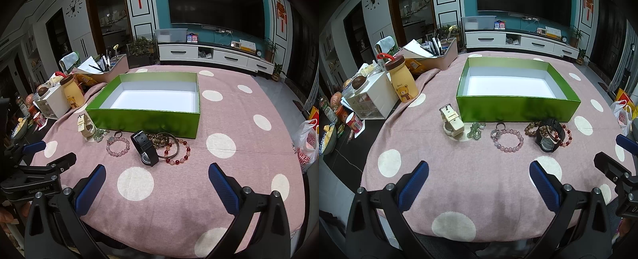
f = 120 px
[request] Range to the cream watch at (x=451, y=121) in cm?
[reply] 21.1 cm
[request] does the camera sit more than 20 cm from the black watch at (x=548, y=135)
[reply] yes
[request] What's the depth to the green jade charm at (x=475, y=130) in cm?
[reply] 25.2 cm
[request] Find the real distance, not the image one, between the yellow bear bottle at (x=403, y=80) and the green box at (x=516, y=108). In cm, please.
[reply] 31.4 cm
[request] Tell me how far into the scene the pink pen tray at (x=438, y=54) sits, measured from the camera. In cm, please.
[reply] 42.5 cm
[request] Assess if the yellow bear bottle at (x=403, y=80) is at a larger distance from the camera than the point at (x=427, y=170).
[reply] yes
